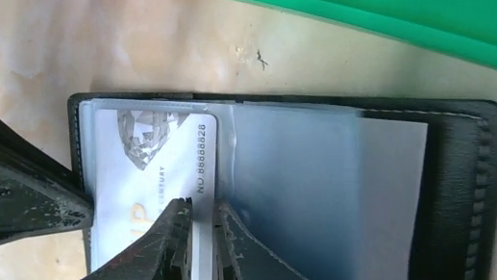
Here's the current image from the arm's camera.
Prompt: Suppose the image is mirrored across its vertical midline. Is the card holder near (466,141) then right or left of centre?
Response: left

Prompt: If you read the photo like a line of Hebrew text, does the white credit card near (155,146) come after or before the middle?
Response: after

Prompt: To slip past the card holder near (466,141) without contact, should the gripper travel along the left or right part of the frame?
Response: left

